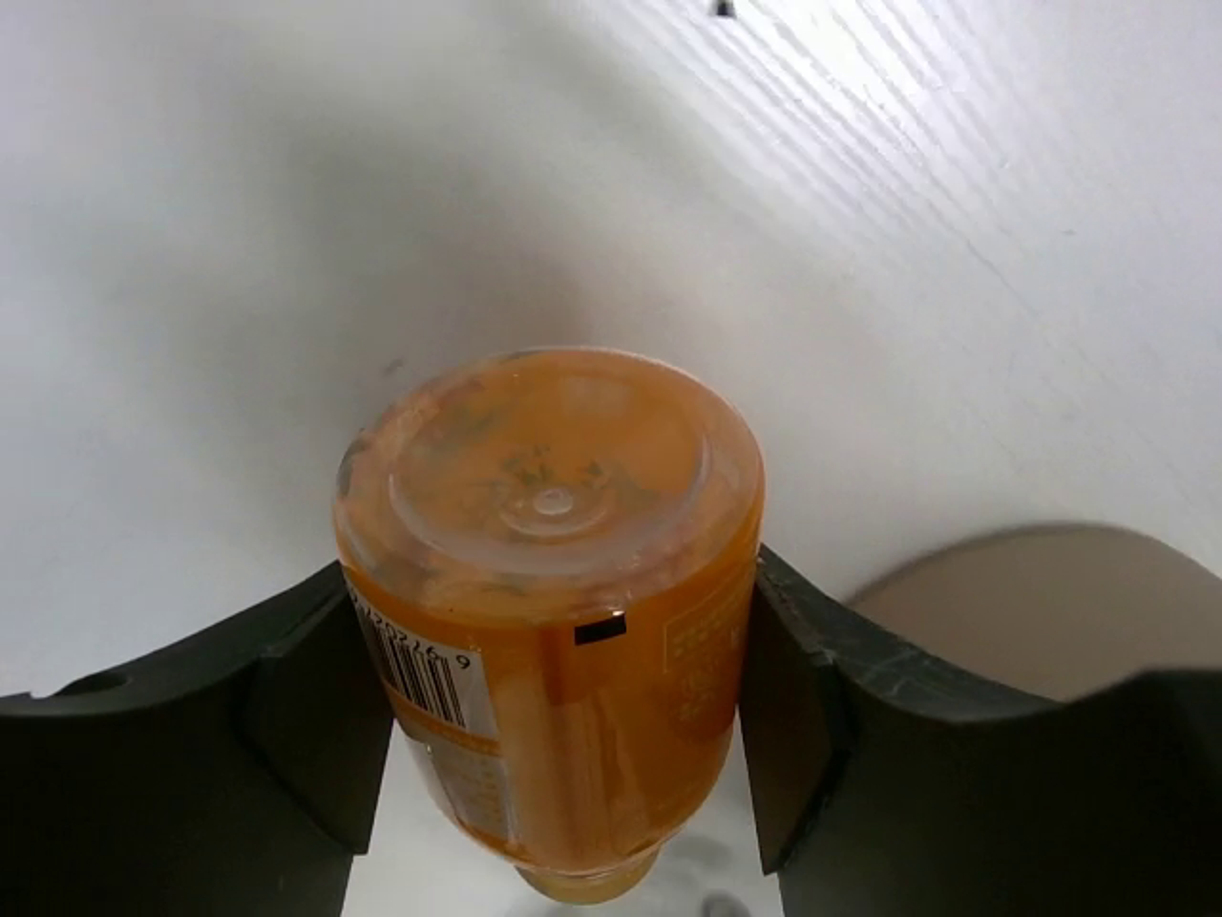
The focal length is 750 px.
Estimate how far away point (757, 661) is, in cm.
11.6
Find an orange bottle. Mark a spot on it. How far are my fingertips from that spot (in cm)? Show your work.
Where the fingertips would meet: pixel (569, 550), depth ≈ 14.9 cm
Orange bottle: pixel (548, 511), depth ≈ 10.2 cm
Ahead = object depth − fingertip depth = 10.2 − 14.9 = -4.7 cm
Right of the fingertips ≈ -0.1 cm
Down from the fingertips ≈ -1.1 cm
Total distance = √(ahead² + right² + down²) = √((-4.7)² + (-0.1)² + (-1.1)²) = 4.8 cm
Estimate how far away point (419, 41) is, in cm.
15.1
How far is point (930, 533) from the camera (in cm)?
22.2
